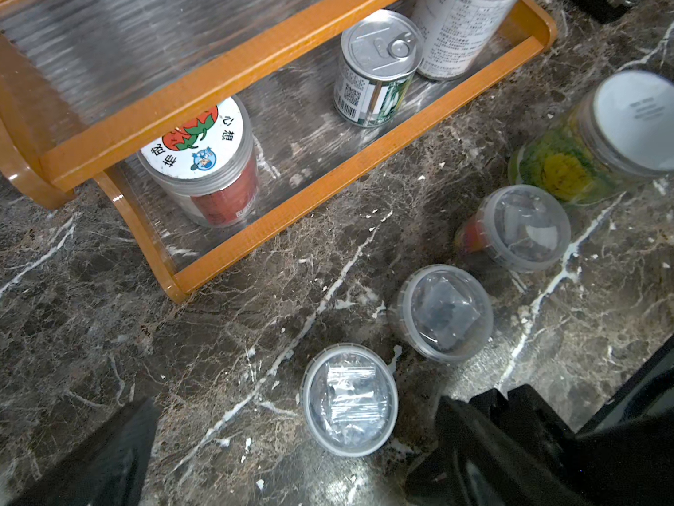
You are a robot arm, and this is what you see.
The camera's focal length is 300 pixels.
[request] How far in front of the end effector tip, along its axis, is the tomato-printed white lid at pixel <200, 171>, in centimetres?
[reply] 14.1 centimetres in the pointing direction.
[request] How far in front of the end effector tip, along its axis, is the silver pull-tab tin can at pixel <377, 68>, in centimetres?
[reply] 23.8 centimetres in the pointing direction.
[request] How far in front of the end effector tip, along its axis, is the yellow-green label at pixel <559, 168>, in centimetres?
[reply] 20.5 centimetres in the pointing direction.
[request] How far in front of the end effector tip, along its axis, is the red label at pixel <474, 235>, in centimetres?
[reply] 17.4 centimetres in the pointing direction.
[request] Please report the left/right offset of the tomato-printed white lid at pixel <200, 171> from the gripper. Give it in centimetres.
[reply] Should be 6.5 centimetres to the left.
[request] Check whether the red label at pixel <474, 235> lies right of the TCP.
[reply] yes
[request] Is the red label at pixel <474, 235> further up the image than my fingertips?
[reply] Yes.
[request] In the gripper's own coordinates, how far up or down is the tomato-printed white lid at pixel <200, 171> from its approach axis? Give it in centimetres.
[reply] Move the gripper 3.8 centimetres up.
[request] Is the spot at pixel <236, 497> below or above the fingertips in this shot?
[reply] In the shot, the spot at pixel <236, 497> is below the fingertips.
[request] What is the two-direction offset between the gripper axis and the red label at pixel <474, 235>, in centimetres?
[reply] The gripper should go 15.6 centimetres to the right and 2.4 centimetres down.
